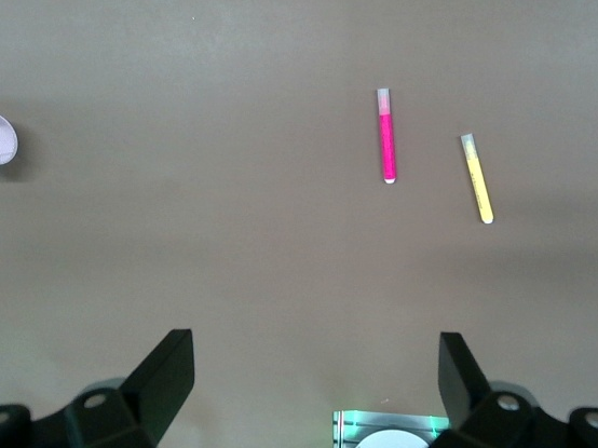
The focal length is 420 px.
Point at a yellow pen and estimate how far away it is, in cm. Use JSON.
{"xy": [469, 143], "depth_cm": 57.5}
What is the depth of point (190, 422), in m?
0.728
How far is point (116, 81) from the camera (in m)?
0.608
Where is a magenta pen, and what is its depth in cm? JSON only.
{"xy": [382, 94], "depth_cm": 57.7}
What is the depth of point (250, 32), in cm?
57.6
